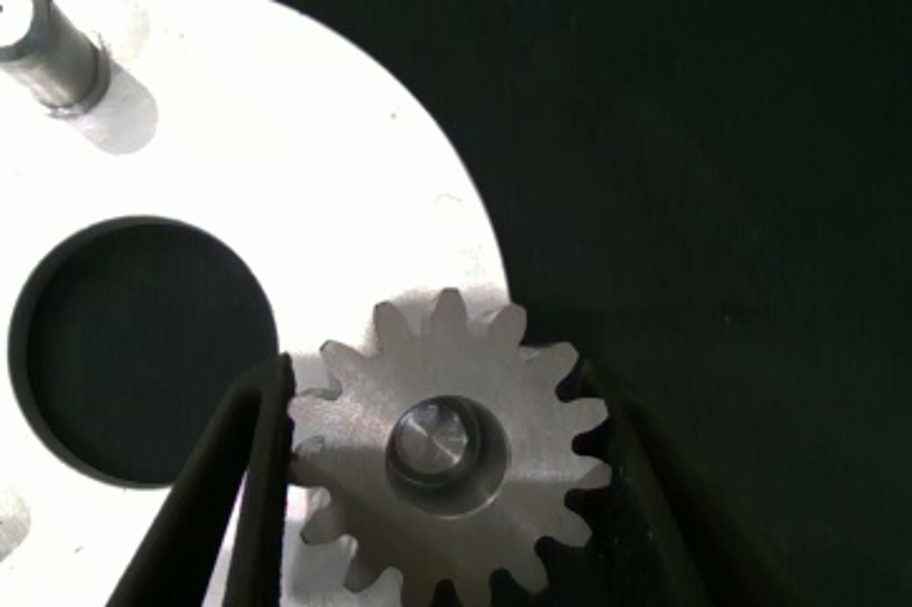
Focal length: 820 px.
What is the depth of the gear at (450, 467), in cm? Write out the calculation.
Real span ≈ 4.0 cm
Edges: (443, 290), (455, 587)
Apparent span = √((455 − 443)² + (587 − 290)²) = 297 px
Distance from the camera = focal length × real span ÷ apparent span = 820 × 4.0 ÷ 297 = 11.0 cm
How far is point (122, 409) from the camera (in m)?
0.161
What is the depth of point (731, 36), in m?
0.158
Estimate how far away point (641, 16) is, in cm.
15.8
